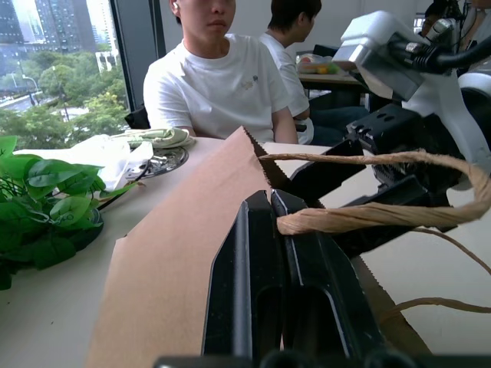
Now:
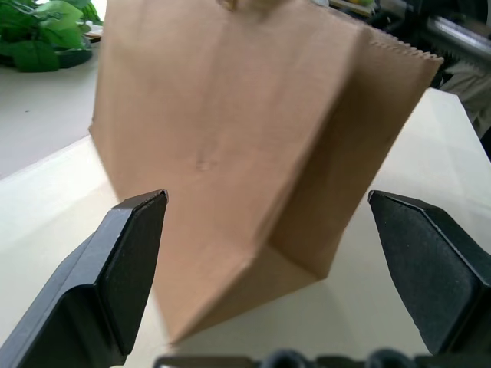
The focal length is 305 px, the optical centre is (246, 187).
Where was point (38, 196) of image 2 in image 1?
out of view
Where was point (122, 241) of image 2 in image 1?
on the gripper
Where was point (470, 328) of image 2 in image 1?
on the gripper
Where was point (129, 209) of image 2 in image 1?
on the gripper
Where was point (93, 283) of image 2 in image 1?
on the gripper
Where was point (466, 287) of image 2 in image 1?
on the gripper
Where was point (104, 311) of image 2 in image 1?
on the gripper
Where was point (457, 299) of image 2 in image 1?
on the gripper
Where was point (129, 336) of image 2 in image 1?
on the gripper
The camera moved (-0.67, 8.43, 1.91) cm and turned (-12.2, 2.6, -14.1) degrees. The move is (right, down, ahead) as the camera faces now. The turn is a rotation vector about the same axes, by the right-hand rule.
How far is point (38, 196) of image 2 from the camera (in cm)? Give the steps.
Same point in image 1: out of view, so can't triangulate
Estimated depth ≈ 20.6 cm
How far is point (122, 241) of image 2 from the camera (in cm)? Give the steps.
Same point in image 1: it moves with the camera, so can't triangulate
Estimated depth ≈ 6.7 cm
